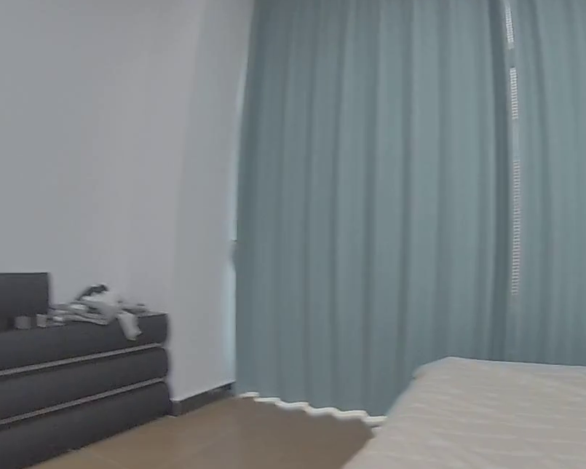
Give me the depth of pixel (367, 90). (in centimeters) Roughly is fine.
203

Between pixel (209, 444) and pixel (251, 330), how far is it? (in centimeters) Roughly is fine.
77

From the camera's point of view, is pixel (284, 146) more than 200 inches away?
no

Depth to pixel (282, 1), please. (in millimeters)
2426

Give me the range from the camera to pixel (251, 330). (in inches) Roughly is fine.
87

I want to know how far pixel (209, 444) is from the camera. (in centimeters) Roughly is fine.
154

